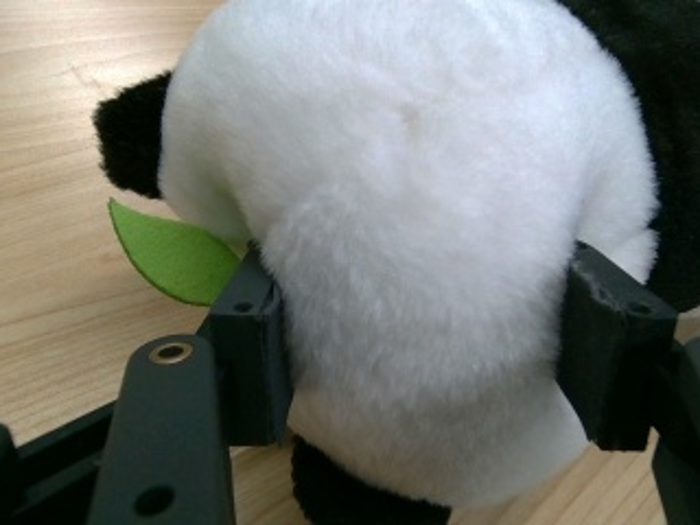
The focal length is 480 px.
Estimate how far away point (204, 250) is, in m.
0.121
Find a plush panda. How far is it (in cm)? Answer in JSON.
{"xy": [418, 141], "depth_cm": 7.9}
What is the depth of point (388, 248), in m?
0.077
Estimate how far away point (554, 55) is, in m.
0.100
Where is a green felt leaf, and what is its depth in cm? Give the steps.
Pixel: (184, 261)
Edge pixels: (150, 280), (179, 221)
Size in pixels = √((179 − 150)² + (280 − 221)²) = 66 px
Actual size ≈ 1.7 cm
Depth = focal length × actual size / size in pixels = 480 × 1.7 / 66 = 12.4 cm
